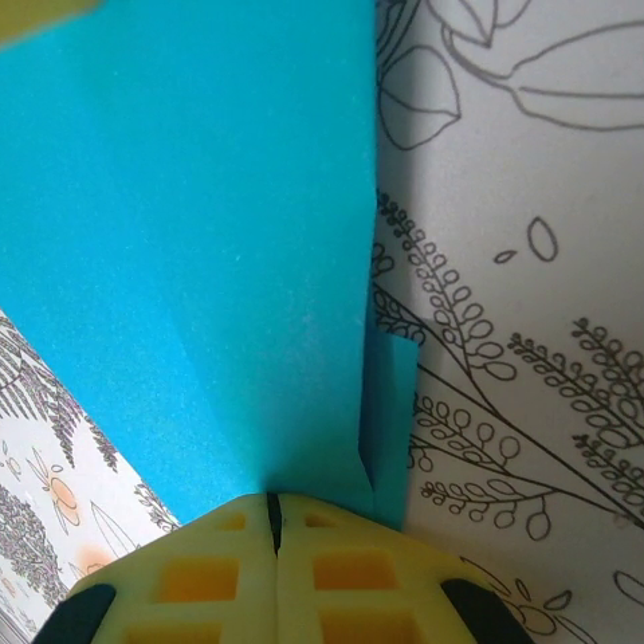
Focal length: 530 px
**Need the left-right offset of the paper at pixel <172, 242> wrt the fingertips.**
left 1.6 centimetres

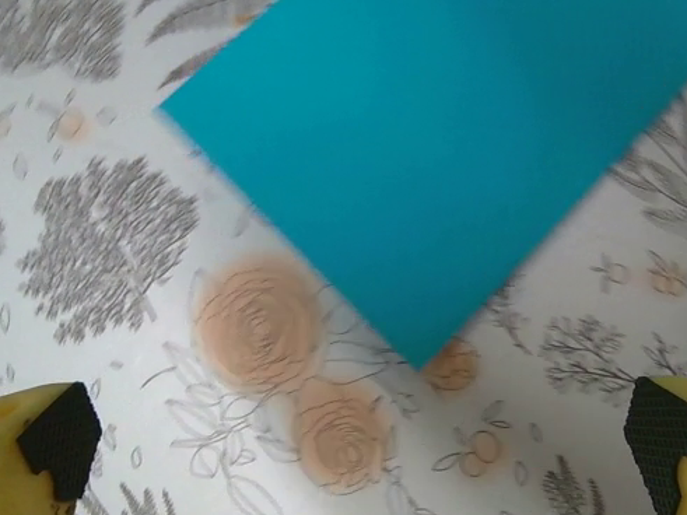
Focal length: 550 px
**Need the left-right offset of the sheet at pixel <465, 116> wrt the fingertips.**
right 3.0 centimetres

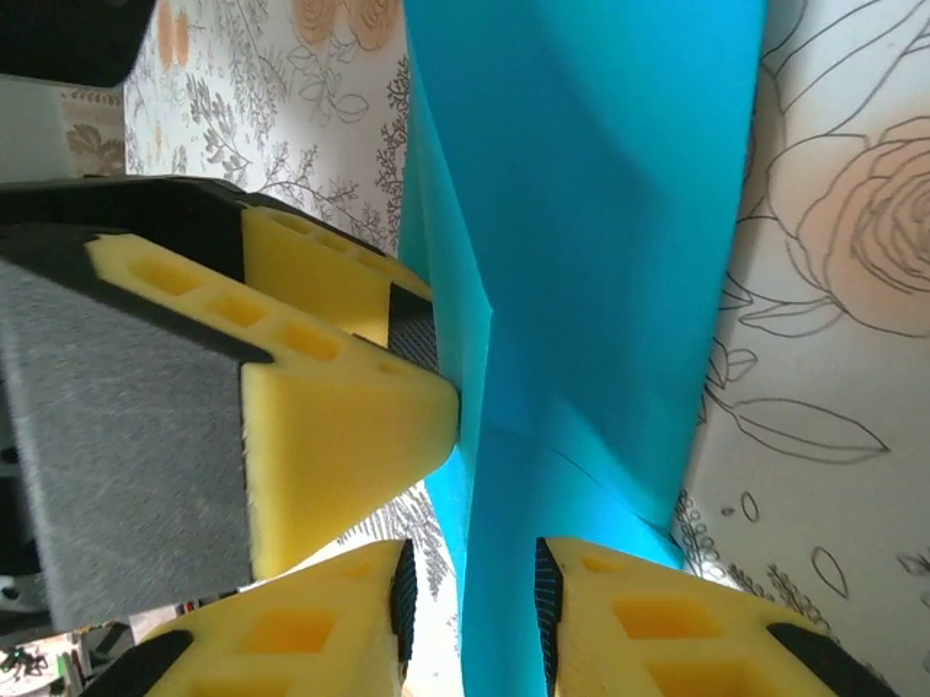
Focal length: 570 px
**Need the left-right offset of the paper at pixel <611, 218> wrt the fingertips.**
right 2.4 centimetres

